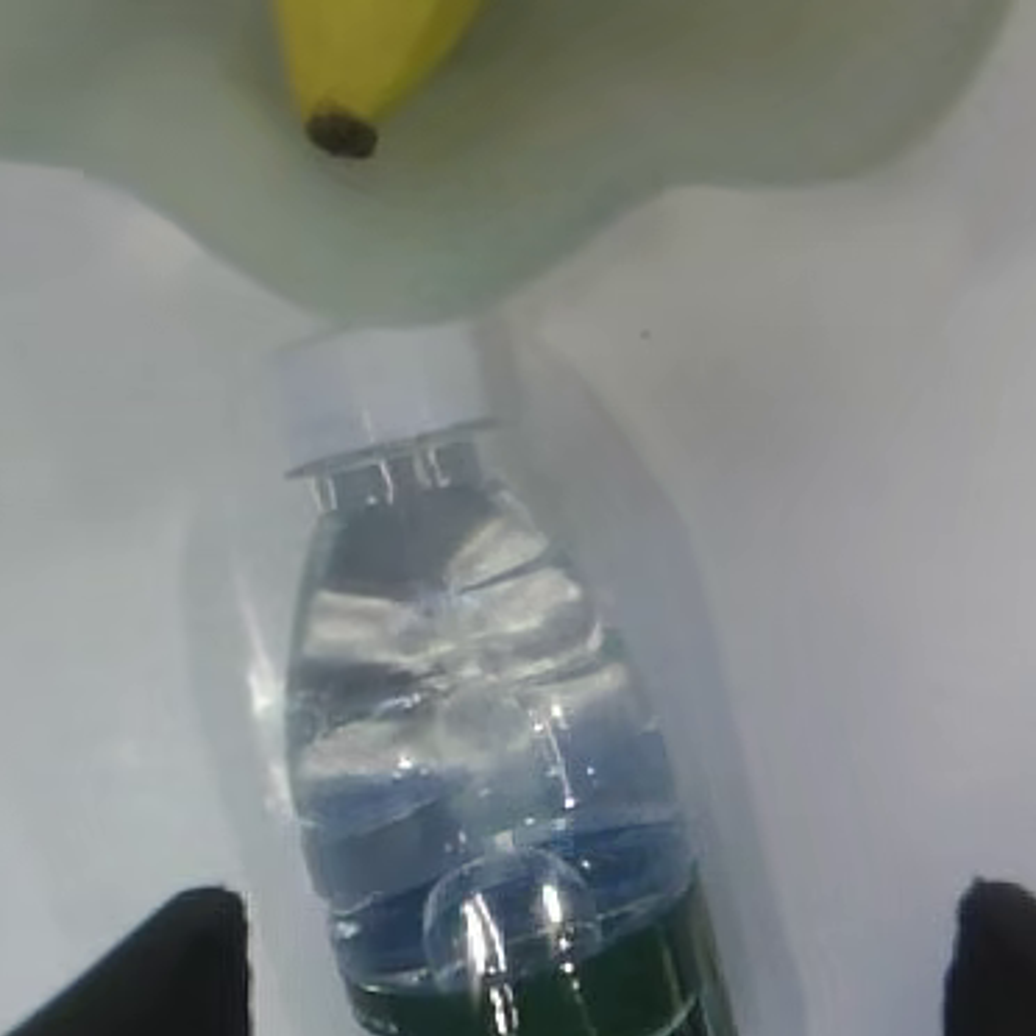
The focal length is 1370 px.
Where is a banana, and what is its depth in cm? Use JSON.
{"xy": [360, 57], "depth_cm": 19.1}
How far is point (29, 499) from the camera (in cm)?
23.1
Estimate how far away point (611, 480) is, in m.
0.242
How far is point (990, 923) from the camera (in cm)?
10.9
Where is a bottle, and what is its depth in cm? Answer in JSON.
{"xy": [502, 864], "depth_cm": 19.7}
